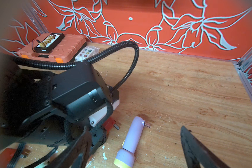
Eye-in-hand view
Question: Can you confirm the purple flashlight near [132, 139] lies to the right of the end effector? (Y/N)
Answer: N

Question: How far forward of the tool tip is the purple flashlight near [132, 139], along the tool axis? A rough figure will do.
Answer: approx. 0.10 meters

